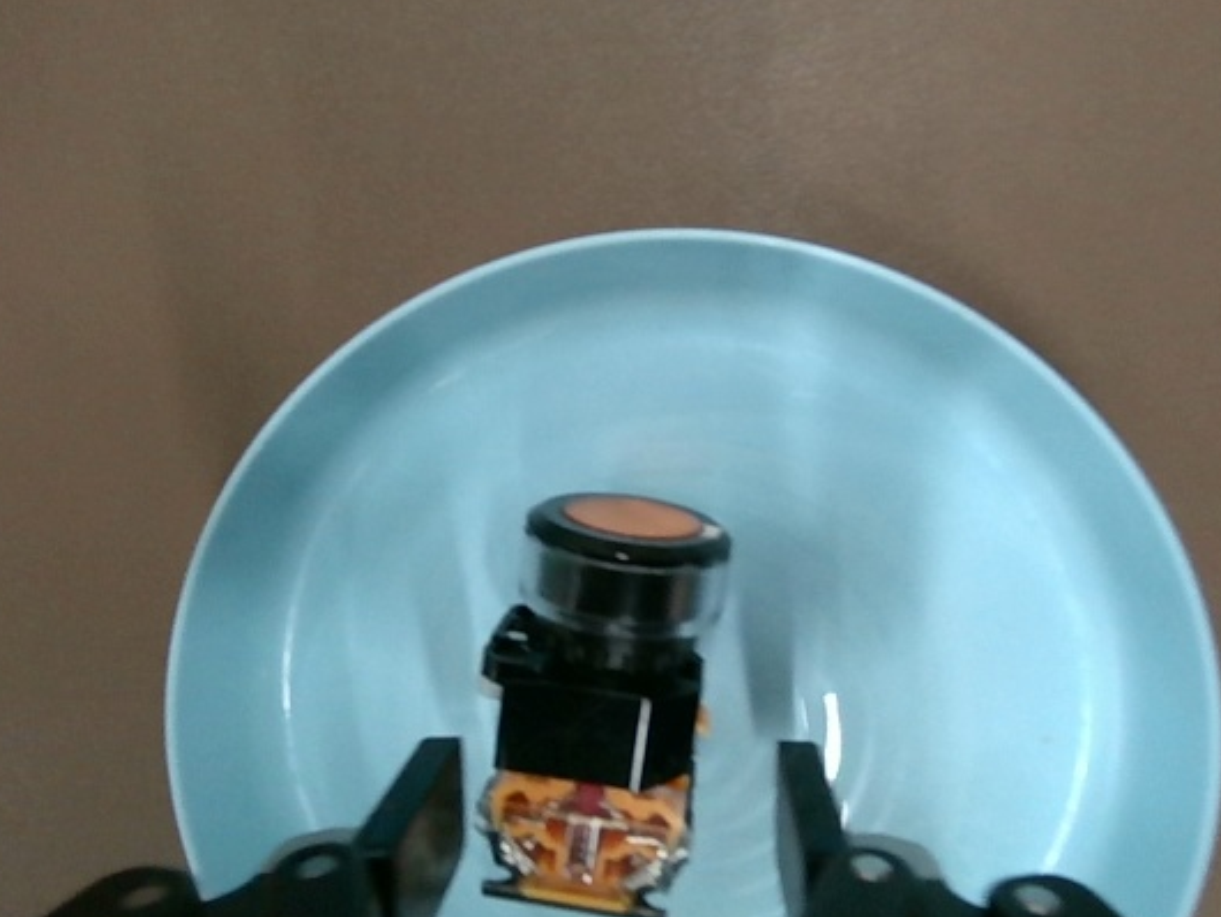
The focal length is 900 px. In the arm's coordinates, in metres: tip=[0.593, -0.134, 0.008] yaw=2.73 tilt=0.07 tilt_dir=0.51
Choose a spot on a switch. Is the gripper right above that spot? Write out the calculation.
Switch: at (604, 708)
Where the gripper would land: (617, 815)
Gap right in the image ≈ 0.000 m
Gap up in the image ≈ 0.027 m
Image right, in the arm's axes = (cos(yaw), sin(yaw)) = (cos(2.73), sin(2.73)) = (-0.916, 0.400)
Image up, in the arm's axes = (-sin(yaw), cos(yaw)) = (-0.400, -0.916)
Move = gap right × image right + gap up × image up = 0.000 × (-0.916, 0.400) + 0.027 × (-0.400, -0.916) = (-0.011, -0.025) m
New position = tip + move = (0.593, -0.134) + (-0.011, -0.025) = (0.582, -0.159) m
Distance to move = √((-0.011)² + (-0.025)²) = 0.027 m
Lined up (within 0.02 m)? 0.027 ≥ 0.02, so no
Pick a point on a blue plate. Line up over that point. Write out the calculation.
Blue plate: at (1010, 491)
Where the gripper would land: (617, 815)
Gap right in the image ≈ 0.071 m
Gap up in the image ≈ 0.059 m
Image right, in the arm's axes = (cos(yaw), sin(yaw)) = (cos(2.73), sin(2.73)) = (-0.916, 0.400)
Image up, in the arm's axes = (-sin(yaw), cos(yaw)) = (-0.400, -0.916)
Move = gap right × image right + gap up × image up = 0.071 × (-0.916, 0.400) + 0.059 × (-0.400, -0.916) = (-0.089, -0.026) m
New position = tip + move = (0.593, -0.134) + (-0.089, -0.026) = (0.504, -0.160) m
Distance to move = √((-0.089)² + (-0.026)²) = 0.093 m
Lined up before the move (within 0.02 m)? 0.093 ≥ 0.02, so no
